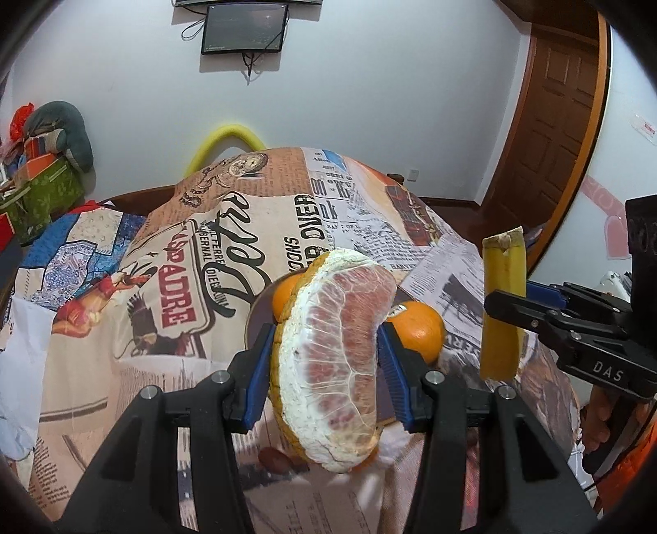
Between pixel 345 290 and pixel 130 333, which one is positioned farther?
pixel 130 333

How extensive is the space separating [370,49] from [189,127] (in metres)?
1.084

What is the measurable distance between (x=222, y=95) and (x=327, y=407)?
4.624 feet

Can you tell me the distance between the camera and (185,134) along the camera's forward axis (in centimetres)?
106.0

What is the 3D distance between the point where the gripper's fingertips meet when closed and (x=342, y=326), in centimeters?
2.1

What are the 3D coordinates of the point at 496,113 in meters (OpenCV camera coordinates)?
(1.407, -1.278, 1.502)

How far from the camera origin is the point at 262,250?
0.358 meters

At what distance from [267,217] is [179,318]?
0.245m

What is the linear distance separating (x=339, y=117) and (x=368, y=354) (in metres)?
1.484

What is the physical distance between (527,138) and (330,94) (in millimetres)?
1612

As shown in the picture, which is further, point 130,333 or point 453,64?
point 453,64

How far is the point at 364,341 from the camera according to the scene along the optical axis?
114 millimetres

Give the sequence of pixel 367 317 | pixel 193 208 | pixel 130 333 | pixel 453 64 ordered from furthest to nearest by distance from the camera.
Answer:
pixel 453 64
pixel 193 208
pixel 130 333
pixel 367 317

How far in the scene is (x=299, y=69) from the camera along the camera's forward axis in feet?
3.370

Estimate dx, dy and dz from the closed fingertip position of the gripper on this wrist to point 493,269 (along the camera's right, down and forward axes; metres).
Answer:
(0.106, -0.032, 0.009)

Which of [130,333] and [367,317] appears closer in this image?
[367,317]

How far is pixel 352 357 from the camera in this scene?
10.6 cm

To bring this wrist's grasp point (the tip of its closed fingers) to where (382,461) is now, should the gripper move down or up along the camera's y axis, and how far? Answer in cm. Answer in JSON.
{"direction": "down", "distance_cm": 12.4}

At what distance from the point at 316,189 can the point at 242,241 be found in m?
0.216

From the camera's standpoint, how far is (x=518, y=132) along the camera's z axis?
1.443m

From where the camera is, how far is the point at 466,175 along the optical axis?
189.3 centimetres

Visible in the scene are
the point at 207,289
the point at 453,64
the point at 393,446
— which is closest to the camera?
the point at 393,446

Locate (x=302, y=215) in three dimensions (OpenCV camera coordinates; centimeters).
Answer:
(-4.9, -8.6, 43.5)

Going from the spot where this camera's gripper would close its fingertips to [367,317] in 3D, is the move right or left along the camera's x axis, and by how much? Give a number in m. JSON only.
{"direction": "right", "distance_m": 0.019}

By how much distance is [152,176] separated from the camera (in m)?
1.122

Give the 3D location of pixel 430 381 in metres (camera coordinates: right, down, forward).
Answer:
(0.033, 0.039, 0.073)

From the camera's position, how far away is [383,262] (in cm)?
36.3
